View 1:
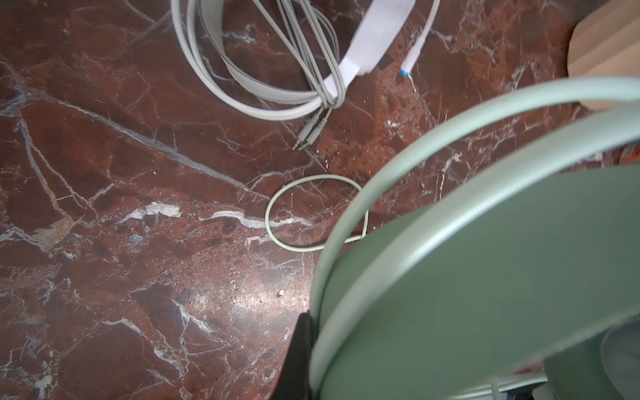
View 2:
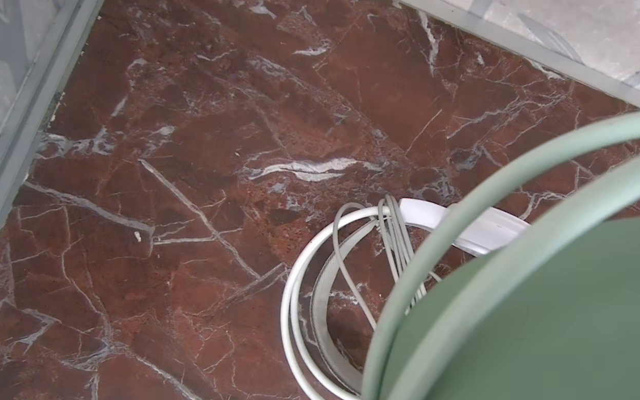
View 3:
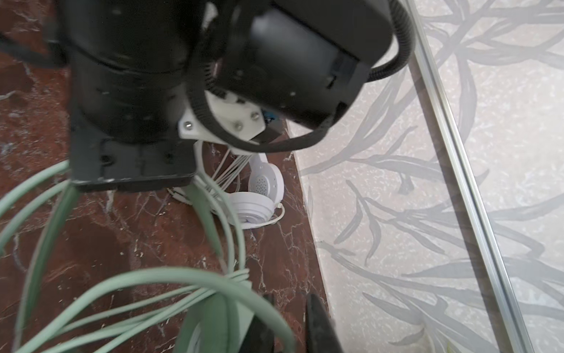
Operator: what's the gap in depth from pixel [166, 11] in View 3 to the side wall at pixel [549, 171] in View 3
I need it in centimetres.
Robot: 34 cm
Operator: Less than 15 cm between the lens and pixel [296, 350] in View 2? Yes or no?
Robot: No
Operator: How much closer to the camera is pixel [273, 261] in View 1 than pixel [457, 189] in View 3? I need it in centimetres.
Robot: 25 cm
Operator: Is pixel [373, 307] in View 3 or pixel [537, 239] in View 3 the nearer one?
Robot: Pixel [537, 239] in View 3
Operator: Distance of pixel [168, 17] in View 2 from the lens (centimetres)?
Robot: 37 cm
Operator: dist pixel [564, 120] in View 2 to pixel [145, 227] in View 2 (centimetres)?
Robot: 43 cm
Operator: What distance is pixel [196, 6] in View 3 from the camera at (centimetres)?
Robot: 10 cm
